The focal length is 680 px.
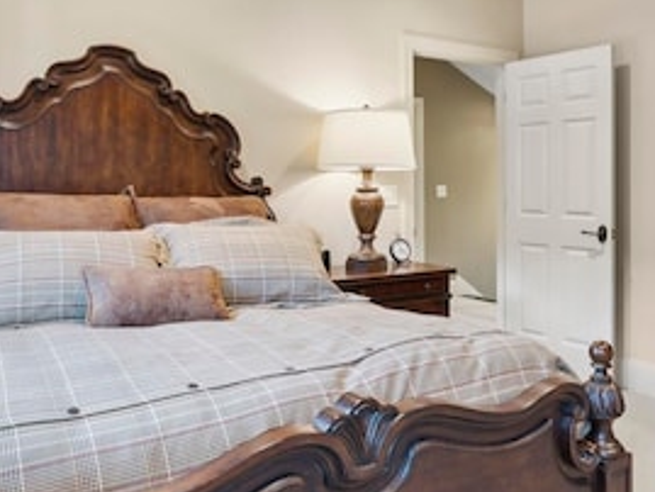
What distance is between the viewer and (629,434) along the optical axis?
3.33 metres

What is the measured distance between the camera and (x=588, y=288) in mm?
3973

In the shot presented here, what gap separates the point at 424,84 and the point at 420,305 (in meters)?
3.71

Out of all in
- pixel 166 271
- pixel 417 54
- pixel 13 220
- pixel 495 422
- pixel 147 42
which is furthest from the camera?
pixel 417 54

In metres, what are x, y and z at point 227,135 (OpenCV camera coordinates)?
(-0.48, -0.56, 3.45)

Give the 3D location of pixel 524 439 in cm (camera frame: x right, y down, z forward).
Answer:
(49, 47, 167)

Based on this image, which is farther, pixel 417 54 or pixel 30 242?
pixel 417 54

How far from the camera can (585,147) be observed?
3918 millimetres

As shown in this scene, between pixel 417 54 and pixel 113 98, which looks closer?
pixel 113 98

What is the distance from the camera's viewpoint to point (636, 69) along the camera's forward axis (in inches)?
150

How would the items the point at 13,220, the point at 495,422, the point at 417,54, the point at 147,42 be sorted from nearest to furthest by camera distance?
the point at 495,422, the point at 13,220, the point at 147,42, the point at 417,54

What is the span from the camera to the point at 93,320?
7.12 ft

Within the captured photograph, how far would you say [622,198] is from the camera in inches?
155

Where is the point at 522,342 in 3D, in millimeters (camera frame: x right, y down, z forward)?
(541, 260, 1860)

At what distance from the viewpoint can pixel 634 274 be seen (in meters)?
3.90

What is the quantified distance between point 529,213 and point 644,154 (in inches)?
31.4

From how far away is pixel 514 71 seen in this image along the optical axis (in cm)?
432

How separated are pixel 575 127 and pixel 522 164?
1.51 feet

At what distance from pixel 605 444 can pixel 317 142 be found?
95.2 inches

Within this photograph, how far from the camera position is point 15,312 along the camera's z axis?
2175mm

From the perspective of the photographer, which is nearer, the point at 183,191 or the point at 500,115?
the point at 183,191

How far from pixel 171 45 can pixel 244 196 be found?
815 mm

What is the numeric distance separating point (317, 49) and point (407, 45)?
63 centimetres
